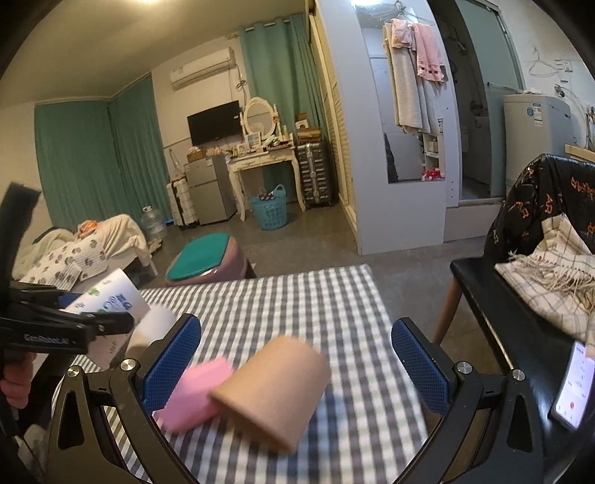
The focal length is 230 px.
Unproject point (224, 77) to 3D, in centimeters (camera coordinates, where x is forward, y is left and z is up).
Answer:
(221.1, 93.1, 220.2)

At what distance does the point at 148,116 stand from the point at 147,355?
384.5 centimetres

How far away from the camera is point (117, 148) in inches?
103.97

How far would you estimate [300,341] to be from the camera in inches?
7.73

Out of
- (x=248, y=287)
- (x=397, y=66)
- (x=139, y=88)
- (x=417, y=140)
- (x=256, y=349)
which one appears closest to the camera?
(x=256, y=349)

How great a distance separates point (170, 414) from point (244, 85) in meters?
3.098

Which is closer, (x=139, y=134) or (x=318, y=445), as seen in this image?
(x=318, y=445)

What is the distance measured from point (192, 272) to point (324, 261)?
988 mm

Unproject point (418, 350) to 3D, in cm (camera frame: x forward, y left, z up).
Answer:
(7.7, -4.9, -4.0)

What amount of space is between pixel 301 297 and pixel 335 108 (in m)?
1.814

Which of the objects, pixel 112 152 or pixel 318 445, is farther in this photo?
pixel 112 152

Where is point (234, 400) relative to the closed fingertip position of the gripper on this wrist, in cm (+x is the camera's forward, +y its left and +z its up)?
(0.3, 4.5, -6.9)

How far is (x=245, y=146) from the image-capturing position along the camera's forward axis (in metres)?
2.488

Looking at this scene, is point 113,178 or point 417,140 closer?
point 417,140

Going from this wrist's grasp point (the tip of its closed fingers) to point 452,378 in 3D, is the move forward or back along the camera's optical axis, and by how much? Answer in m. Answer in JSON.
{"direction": "back", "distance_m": 0.072}

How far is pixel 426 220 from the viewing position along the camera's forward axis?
51.02 inches

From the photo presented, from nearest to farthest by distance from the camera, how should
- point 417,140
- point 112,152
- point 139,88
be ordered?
point 417,140 < point 139,88 < point 112,152

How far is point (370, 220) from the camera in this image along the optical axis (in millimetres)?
1333

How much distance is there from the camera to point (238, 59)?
2.092 m

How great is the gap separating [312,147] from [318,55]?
1.015 meters

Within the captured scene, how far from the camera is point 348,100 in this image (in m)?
1.021

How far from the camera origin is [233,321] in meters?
0.337

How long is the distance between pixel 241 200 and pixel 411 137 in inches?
76.09

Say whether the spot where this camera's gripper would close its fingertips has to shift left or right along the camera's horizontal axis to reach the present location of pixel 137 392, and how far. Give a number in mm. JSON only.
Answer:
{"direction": "left", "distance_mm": 55}

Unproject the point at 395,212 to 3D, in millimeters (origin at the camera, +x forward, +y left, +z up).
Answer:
(1291, -595, 234)

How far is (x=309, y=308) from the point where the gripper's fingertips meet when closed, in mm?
214

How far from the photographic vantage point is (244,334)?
310mm
